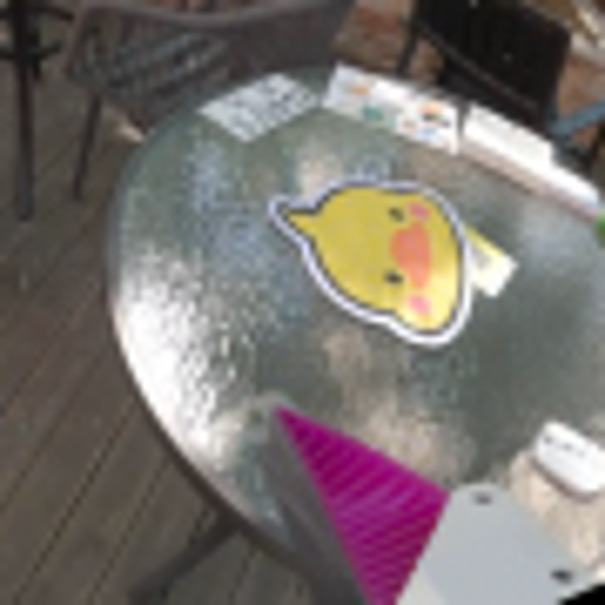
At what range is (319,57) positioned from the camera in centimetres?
122.4

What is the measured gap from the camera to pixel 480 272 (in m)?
0.670

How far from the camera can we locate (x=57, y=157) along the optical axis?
5.532ft

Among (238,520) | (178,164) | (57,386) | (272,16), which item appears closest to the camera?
(238,520)

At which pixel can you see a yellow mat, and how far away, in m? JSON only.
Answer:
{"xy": [379, 252], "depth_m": 0.644}

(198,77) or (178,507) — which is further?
(198,77)

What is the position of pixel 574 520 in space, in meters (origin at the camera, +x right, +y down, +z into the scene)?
(0.272, 0.211, 0.476)

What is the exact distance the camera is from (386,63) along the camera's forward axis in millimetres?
2605

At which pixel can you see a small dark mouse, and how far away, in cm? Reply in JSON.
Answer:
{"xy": [568, 460], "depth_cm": 50.5}

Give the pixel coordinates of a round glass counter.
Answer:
[218, 326]

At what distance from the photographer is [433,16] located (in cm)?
136.3

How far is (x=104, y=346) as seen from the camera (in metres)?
1.317

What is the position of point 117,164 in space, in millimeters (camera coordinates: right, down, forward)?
(-572, -430, 1742)

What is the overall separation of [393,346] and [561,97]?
2.498 m

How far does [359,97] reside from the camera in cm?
86.3

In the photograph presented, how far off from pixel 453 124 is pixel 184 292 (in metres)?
0.558

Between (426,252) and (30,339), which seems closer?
(426,252)

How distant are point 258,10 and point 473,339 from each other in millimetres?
717

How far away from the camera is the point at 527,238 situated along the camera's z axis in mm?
742

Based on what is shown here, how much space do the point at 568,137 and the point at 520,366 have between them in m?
0.918
